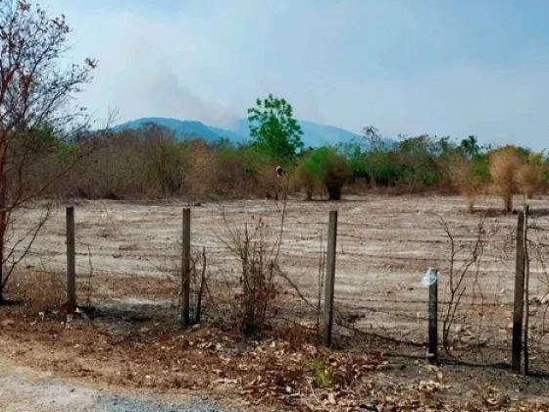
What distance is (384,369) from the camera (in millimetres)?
5336

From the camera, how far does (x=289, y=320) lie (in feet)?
22.3

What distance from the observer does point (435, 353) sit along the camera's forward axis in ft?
17.9

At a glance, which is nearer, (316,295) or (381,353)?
(381,353)

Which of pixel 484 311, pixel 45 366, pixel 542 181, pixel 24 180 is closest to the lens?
pixel 45 366

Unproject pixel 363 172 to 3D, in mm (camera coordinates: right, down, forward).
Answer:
(6196, -2355, 43511)

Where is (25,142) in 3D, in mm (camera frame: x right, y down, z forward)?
(-3252, -826, 8284)

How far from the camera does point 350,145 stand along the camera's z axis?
151ft

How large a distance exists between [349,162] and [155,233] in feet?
71.0

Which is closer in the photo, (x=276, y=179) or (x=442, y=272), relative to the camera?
(x=442, y=272)

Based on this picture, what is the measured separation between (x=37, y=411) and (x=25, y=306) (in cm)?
359

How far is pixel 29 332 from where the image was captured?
6586 mm

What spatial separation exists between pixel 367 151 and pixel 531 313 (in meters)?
40.5

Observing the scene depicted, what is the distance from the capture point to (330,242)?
19.4 feet

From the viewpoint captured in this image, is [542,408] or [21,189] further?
[21,189]

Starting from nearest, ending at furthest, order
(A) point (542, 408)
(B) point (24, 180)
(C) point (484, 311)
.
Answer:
(A) point (542, 408) < (C) point (484, 311) < (B) point (24, 180)

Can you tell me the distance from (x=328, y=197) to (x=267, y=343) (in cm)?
2915

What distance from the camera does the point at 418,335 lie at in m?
6.39

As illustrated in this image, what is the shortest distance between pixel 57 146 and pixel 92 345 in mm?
3501

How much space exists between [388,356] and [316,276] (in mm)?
5050

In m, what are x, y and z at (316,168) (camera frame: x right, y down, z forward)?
(2.28, -2.05, 34.09)

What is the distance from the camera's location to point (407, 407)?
4475mm

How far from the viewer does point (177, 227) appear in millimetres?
19019
